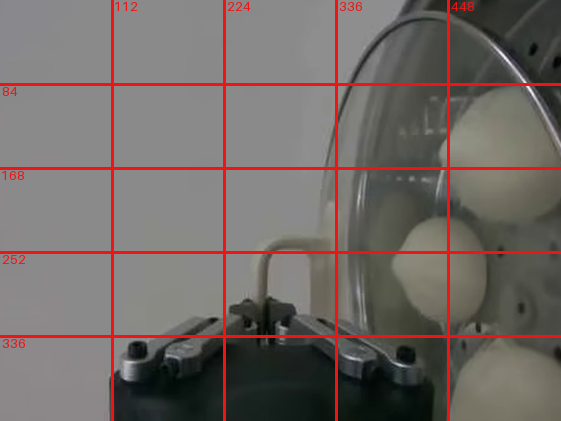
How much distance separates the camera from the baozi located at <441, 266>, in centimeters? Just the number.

28.0

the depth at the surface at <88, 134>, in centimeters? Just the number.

47.9

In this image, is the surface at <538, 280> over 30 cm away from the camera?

no

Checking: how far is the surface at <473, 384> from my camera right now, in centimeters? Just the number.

21.8

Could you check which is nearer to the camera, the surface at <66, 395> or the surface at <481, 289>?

surface at <481, 289>

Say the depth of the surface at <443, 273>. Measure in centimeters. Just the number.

27.8

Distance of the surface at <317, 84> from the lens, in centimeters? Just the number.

51.4

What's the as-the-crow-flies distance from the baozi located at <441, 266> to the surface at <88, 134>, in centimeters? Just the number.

41.6

